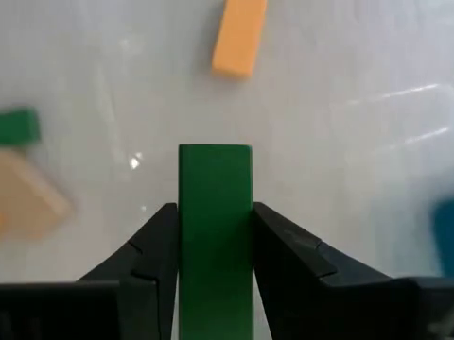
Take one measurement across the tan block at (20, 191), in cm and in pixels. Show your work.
Real size ≈ 3.5 cm
Edge pixels: (0, 213), (39, 173)
Apparent size = sqrt((39 - 0)^2 + (213 - 173)^2) = 56 px
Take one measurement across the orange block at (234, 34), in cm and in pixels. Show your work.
Real size ≈ 2.9 cm
Edge pixels: (220, 31), (259, 40)
Apparent size = sqrt((259 - 220)^2 + (40 - 31)^2) = 40 px
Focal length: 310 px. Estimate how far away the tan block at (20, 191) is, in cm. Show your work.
Distance = focal length * real size / apparent size = 310 * 3.5 / 56 = 19.4 cm
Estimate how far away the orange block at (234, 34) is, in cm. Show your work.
Distance = focal length * real size / apparent size = 310 * 2.9 / 40 = 22.5 cm
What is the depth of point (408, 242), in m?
0.241
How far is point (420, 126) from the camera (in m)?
0.242
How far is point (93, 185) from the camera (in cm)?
22.8
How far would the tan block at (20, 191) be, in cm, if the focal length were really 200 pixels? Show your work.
Distance = focal length * real size / apparent size = 200 * 3.5 / 56 = 12.5 cm
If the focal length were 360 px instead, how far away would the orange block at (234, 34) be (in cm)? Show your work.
Distance = focal length * real size / apparent size = 360 * 2.9 / 40 = 26.1 cm
